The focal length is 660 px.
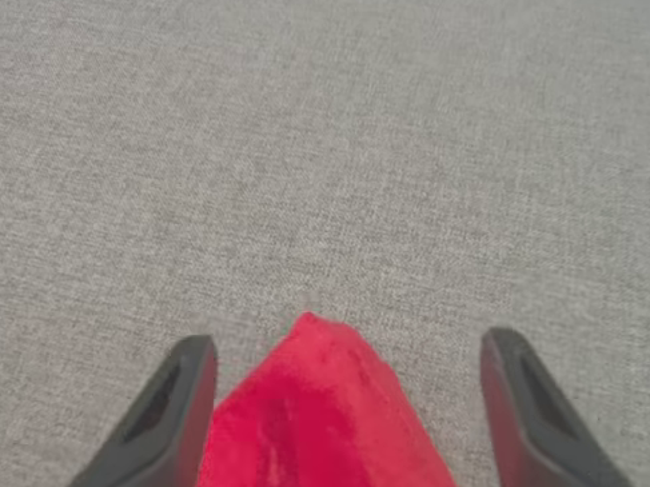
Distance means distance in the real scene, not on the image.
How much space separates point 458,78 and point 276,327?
92mm

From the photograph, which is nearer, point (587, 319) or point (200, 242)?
point (587, 319)

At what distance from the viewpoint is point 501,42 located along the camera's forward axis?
0.659 ft

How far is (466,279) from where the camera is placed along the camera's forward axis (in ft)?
0.525

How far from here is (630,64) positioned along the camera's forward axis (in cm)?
19.2

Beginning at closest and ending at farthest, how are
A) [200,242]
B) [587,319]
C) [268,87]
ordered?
1. [587,319]
2. [200,242]
3. [268,87]

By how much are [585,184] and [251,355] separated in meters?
0.096

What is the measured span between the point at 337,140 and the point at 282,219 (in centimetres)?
2.9

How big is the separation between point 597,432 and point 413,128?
0.306 feet

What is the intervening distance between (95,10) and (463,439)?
182mm

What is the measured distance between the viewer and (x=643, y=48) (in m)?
0.194

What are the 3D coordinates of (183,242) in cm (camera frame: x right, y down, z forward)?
(-3.7, 0.0, 17.5)

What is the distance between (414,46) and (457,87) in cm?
2.1

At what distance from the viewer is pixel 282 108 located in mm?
194

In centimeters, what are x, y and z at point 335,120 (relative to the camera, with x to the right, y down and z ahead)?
(0.3, -3.4, 19.0)

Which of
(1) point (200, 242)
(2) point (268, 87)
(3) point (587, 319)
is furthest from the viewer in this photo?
(2) point (268, 87)

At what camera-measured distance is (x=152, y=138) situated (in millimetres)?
194

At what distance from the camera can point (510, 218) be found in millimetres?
168

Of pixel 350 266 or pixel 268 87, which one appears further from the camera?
pixel 268 87

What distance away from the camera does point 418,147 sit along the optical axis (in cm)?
18.2

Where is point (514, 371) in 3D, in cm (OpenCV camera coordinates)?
(2.7, 1.8, 9.1)

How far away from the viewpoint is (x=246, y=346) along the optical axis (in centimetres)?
15.8

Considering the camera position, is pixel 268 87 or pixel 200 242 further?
pixel 268 87
